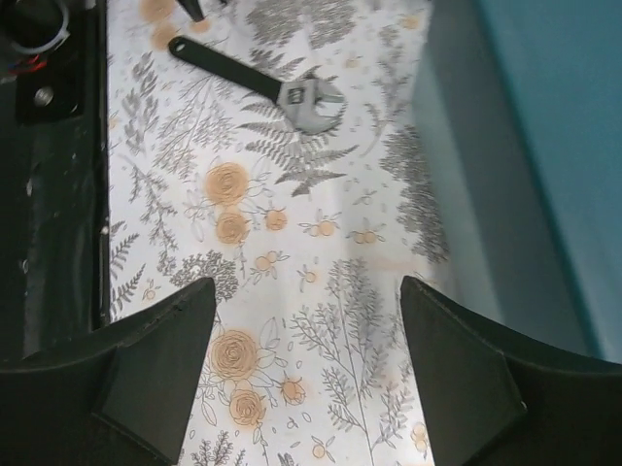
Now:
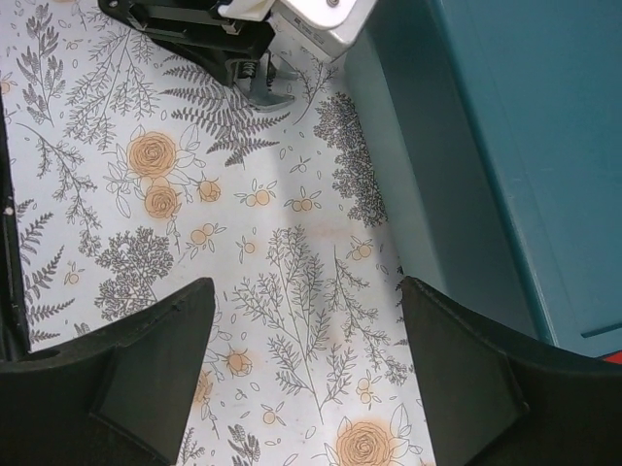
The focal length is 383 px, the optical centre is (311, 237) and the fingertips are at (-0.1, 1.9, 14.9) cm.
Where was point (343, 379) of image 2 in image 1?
[398, 421]
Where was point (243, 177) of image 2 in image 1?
[309, 207]
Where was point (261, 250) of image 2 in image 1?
[322, 280]
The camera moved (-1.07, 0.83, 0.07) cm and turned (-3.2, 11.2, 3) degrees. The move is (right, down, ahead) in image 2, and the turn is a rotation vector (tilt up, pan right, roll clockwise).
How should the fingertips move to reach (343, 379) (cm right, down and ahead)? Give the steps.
Same point in image 1: (398, 421)
Lens distortion: small
With the camera's turn undone = (398, 421) rotated by (3.2, -11.2, -3) degrees = (329, 388)
Shift in x = 329 − 343 = -14 px
Pixels from centre = 329 − 311 = 18 px
Depth = (focal length × move right − pixels from centre × move ahead) ÷ shift = (383 × (-1.07) − 18 × 0.07) ÷ (-14) = (-409.81 − 1.26) ÷ (-14) = -411.07 ÷ (-14) = 29.4 cm
Right of the camera = (x − centre x) × depth ÷ focal length = (343 − 311) × 29.4 ÷ 383 = 2.5 cm
Down from the camera = (y − centre y) × depth ÷ focal length = (379 − 237) × 29.4 ÷ 383 = 10.9 cm
Offset = (right, down, depth) − fingertips = (2.5, 10.9, 29.4) − (-0.1, 1.9, 14.9) = (2.6, 9.0, 14.5) cm
Would closing now pinch that exact spot? no
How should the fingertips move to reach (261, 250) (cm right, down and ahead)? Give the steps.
Same point in image 1: (322, 280)
Lens distortion: small
With the camera's turn undone = (322, 280) rotated by (3.2, -11.2, -3) degrees = (248, 260)
Shift in x = 248 − 261 = -13 px
Pixels from centre = 248 − 311 = -63 px
Depth = (focal length × move right − pixels from centre × move ahead) ÷ shift = (383 × (-1.07) − (-63) × 0.07) ÷ (-13) = (-409.81 − (-4.41)) ÷ (-13) = -405.4 ÷ (-13) = 31.2 cm
Right of the camera = (x − centre x) × depth ÷ focal length = (261 − 311) × 31.2 ÷ 383 = -4.1 cm
Down from the camera = (y − centre y) × depth ÷ focal length = (250 − 237) × 31.2 ÷ 383 = 1.1 cm
Offset = (right, down, depth) − fingertips = (-4.1, 1.1, 31.2) − (-0.1, 1.9, 14.9) = (-4.0, -0.8, 16.3) cm
Would closing now pinch that exact spot? no
